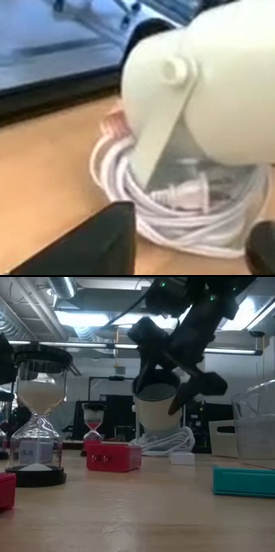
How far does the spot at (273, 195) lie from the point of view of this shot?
~50.0 centimetres
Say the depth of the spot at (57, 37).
~302.8 centimetres
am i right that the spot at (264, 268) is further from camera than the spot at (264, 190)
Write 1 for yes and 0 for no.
0
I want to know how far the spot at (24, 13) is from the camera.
~312.2 centimetres
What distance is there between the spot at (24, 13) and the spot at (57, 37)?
~24.8 centimetres
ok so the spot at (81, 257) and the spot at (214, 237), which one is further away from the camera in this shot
the spot at (214, 237)
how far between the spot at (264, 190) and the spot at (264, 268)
~21.4 centimetres
